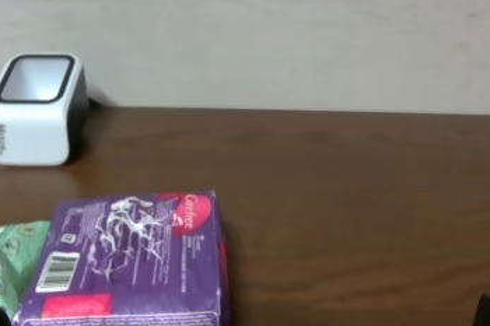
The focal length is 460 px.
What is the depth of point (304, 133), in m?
0.545
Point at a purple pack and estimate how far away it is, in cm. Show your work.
Pixel: (121, 318)
Endpoints: (29, 289), (227, 283)
Span in pixels = sqrt((227 - 29)^2 + (289 - 283)^2) = 198 px
Actual span: about 11.2 cm
Depth = focal length * actual span / span in pixels = 460 * 11.2 / 198 = 26.0 cm
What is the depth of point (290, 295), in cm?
32.5
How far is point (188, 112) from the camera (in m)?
0.594
